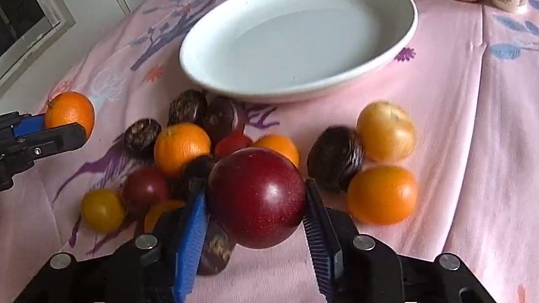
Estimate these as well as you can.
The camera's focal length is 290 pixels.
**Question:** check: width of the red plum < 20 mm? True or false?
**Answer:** False

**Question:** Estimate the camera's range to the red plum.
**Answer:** Around 97 mm

